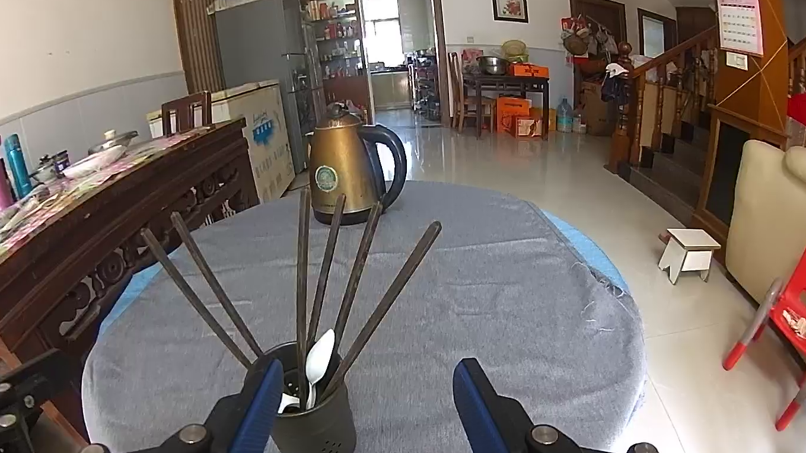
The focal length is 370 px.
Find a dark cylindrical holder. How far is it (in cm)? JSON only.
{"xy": [317, 439], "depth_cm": 26.4}
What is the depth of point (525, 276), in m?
0.52
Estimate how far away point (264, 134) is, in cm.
230.5
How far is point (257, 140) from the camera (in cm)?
217.6
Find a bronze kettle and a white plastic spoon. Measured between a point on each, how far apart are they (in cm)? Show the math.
Bronze kettle: at (343, 153), depth ≈ 67.8 cm
White plastic spoon: at (317, 361), depth ≈ 26.9 cm
Offset across the image ≈ 29.2 cm
Depth offset = 67.8 − 26.9 = 40.9 cm
Total distance = √(offset across the image² + depth offset²) = √(29.2² + 40.9²) = 50.3 cm
